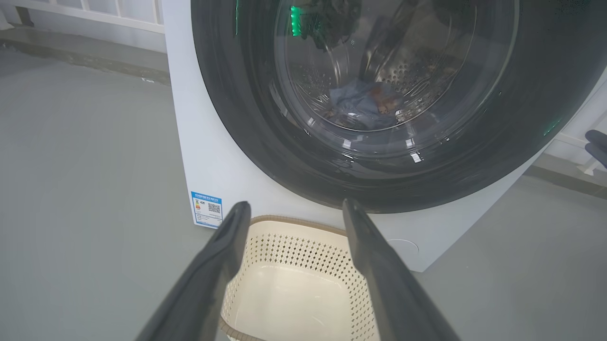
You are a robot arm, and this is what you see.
* **lens-to-point at 209,129 distance (cm):** 36.6
* **distance camera to the point at 473,33 (cm):** 27.4
* **d(the point at 417,119, the point at 473,33) (cm):** 12.6
* **distance from camera to the point at 284,305 (cm):** 42.3
* **the point at 516,96 depth estimate (cm):** 27.3
